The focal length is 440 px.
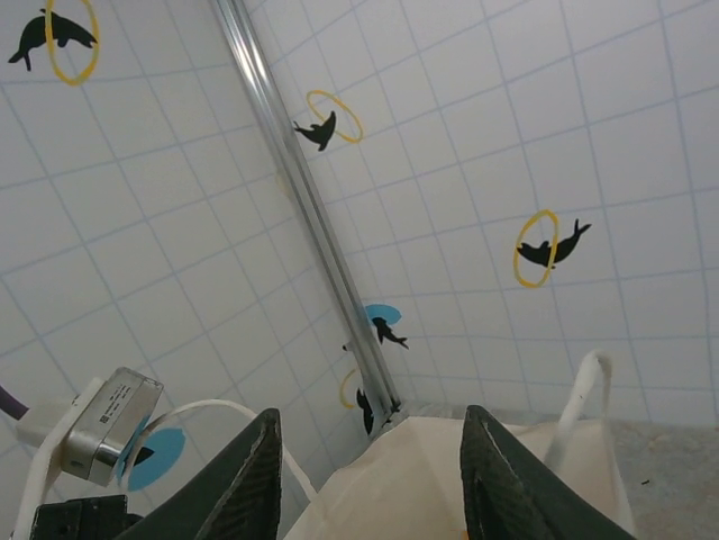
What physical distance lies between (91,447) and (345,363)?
594 millimetres

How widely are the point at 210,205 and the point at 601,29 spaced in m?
0.50

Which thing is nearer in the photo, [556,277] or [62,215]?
[62,215]

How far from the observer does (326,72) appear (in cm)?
61.6

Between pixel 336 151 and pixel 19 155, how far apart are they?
1.264 ft

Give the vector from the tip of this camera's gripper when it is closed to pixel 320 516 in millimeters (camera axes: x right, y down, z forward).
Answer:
(-25, 99, 143)

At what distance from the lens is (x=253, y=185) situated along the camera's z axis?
65.9 cm

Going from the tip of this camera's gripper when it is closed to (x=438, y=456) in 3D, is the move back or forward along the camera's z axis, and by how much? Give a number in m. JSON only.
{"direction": "forward", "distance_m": 0.173}

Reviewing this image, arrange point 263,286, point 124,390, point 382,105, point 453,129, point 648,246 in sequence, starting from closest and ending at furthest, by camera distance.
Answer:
point 124,390
point 648,246
point 453,129
point 382,105
point 263,286

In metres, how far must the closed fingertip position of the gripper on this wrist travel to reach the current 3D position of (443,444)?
0.19

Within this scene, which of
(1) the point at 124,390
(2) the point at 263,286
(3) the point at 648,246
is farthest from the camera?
(2) the point at 263,286

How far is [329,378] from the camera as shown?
0.74 m

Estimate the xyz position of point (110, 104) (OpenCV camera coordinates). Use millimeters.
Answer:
(-299, -197, 515)

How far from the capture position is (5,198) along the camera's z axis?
1.410ft

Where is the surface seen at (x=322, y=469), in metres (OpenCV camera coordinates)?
(-0.066, 0.319, 0.704)

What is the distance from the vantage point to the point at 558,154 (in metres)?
0.49

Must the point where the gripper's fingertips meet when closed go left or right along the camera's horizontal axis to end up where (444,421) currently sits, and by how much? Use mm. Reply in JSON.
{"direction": "right", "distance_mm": 46}

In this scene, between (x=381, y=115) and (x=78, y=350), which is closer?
(x=78, y=350)

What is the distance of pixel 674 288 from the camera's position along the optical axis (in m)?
0.48

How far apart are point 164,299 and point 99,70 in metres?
0.28

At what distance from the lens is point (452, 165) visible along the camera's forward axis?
22.51 inches

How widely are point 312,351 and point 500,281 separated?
315 mm

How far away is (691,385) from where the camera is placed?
1.695ft

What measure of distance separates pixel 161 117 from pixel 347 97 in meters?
0.25

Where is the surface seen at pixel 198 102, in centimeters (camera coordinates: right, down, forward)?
(-22.8, -23.1, 60.3)

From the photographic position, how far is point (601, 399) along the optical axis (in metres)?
0.59
